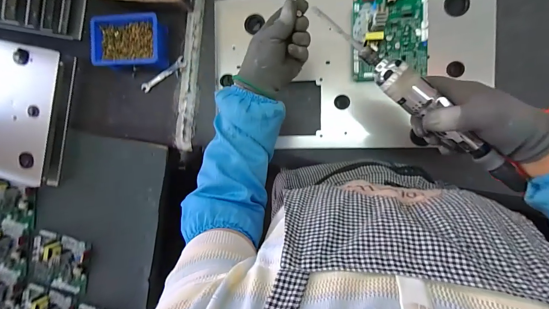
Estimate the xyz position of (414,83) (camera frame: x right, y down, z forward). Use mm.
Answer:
(167, -85, 319)

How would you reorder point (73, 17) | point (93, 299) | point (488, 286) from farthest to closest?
point (93, 299) > point (73, 17) > point (488, 286)

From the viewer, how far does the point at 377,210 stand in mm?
262

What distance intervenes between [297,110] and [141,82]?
0.358m

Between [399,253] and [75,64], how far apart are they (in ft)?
2.445

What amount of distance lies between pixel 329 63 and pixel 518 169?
340 mm

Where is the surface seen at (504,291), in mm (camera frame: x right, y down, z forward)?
(164, 98, 192)

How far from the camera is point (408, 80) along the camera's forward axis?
32.0 centimetres

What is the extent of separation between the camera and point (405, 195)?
0.307 metres

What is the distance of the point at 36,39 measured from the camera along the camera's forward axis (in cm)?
60.4

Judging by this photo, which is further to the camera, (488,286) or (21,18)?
(21,18)

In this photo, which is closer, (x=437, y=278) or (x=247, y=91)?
(x=437, y=278)

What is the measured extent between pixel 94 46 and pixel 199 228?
492mm

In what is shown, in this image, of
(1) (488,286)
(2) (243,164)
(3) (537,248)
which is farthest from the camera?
(2) (243,164)

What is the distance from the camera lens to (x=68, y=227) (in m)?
0.677

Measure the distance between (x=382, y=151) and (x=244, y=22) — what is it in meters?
0.385

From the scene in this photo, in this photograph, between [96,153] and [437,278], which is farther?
[96,153]

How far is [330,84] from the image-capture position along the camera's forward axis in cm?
52.8

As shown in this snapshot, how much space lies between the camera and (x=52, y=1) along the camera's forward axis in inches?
22.78

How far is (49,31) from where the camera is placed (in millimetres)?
585

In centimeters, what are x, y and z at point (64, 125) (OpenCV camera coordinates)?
(-48.7, -6.9, 63.3)

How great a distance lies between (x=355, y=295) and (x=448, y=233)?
0.332 ft

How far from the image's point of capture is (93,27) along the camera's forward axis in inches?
22.53
